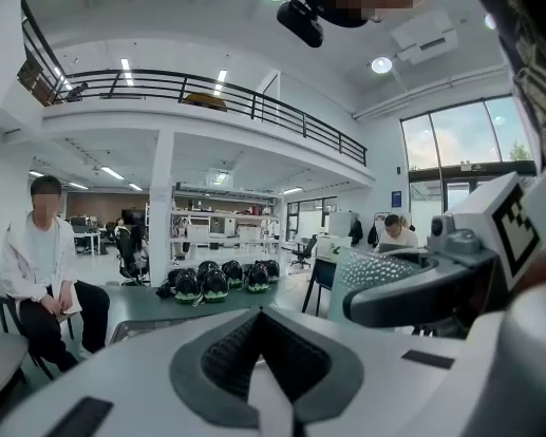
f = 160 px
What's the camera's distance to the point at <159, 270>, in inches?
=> 72.3 inches.
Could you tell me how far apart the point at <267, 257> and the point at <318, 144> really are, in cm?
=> 259.9 centimeters.
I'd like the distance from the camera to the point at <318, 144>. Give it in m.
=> 3.228 meters.
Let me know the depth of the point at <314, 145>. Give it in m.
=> 3.159 meters.
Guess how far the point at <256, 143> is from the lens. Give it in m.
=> 2.619 meters.
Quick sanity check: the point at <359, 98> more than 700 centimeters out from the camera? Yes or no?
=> No.
